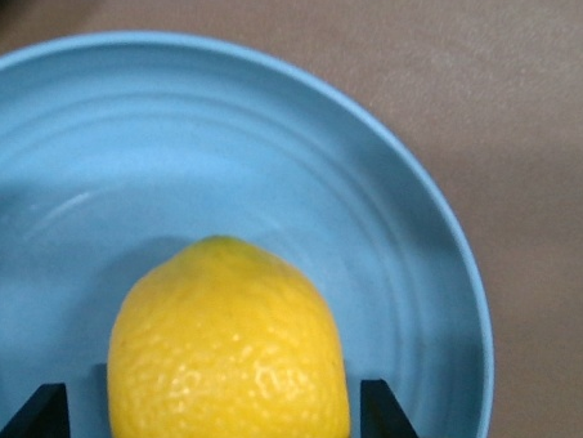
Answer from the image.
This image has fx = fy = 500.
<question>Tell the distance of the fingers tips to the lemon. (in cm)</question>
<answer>6.0</answer>
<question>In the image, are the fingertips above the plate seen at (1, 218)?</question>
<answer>no</answer>
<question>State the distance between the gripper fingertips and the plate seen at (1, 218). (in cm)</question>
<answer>8.6</answer>
